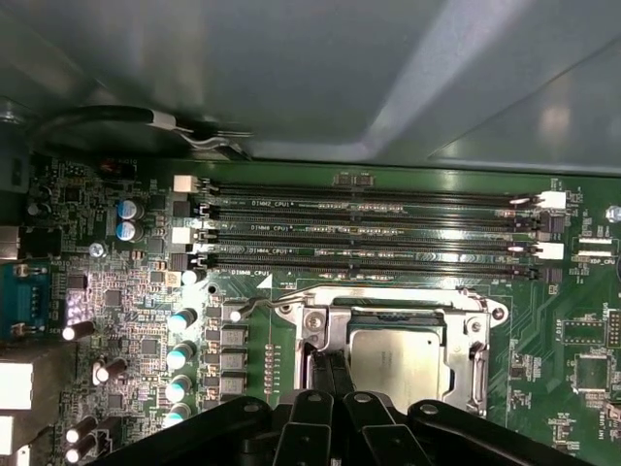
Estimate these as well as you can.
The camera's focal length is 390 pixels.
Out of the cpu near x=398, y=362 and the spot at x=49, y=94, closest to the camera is the spot at x=49, y=94.
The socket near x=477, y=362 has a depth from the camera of 166 millimetres.
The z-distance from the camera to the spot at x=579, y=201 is 174 millimetres.
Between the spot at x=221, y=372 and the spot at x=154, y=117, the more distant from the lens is the spot at x=221, y=372.
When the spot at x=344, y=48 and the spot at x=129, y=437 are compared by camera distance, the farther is the spot at x=129, y=437.
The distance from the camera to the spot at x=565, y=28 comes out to 62 millimetres.
